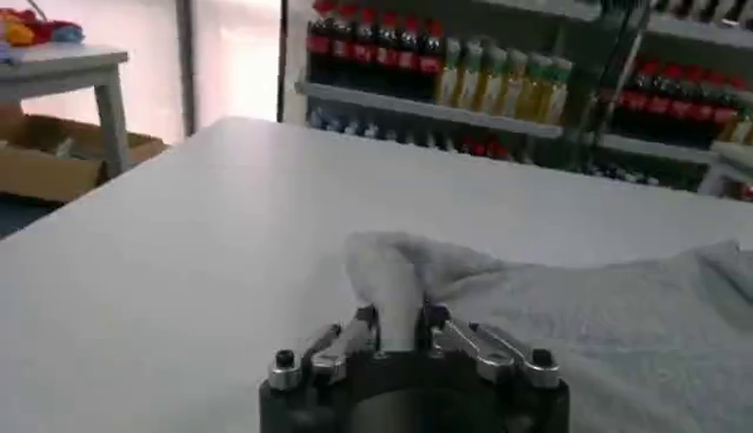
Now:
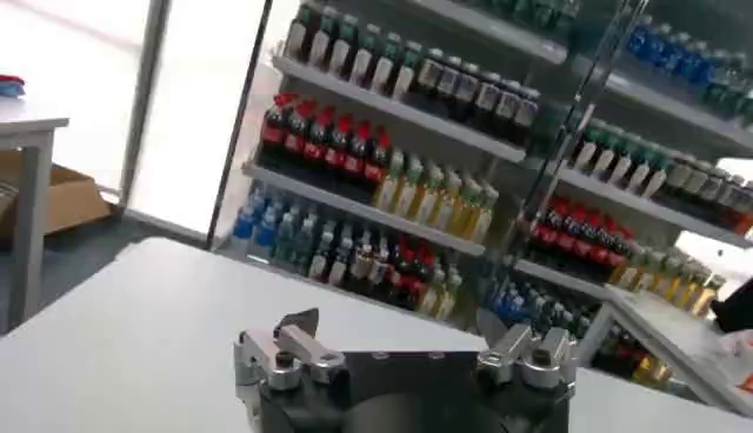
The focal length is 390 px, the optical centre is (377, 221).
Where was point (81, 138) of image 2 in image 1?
[141, 101]
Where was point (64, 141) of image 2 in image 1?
[127, 108]
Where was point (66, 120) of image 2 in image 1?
[126, 54]
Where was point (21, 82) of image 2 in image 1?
[78, 28]
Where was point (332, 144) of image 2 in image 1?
[381, 42]
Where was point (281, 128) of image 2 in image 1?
[327, 36]
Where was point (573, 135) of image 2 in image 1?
out of view
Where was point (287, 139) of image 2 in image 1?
[335, 47]
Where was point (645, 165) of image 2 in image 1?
out of view
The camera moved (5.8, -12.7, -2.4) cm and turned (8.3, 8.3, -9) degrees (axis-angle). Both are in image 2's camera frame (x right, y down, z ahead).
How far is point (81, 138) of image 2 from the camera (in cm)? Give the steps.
Match in image 1: (141, 101)
Lens distortion: small
With the camera's turn undone = (141, 101) rotated by (-8.3, -8.3, 9) degrees = (88, 110)
Parallax in y = 110 - 138 = -28 px
Pixels from centre = 110 - 221 = -111 px
Depth = (focal length · move down - pixels from centre · move ahead) / parallax = (390 · (-12.7) - (-111) · (-2.4)) / (-28) = (-4953 - 266.4) / (-28) = -5219.4 / (-28) = 186.4 cm
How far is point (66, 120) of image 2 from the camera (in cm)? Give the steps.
Match in image 1: (126, 54)
Lens distortion: small
With the camera's turn undone = (126, 54) rotated by (-8.3, -8.3, 9) degrees = (84, 61)
Parallax in y = 61 - 120 = -59 px
Pixels from centre = 61 - 221 = -160 px
Depth = (focal length · move down - pixels from centre · move ahead) / parallax = (390 · (-12.7) - (-160) · (-2.4)) / (-59) = (-4953 - 384) / (-59) = -5337 / (-59) = 90.5 cm
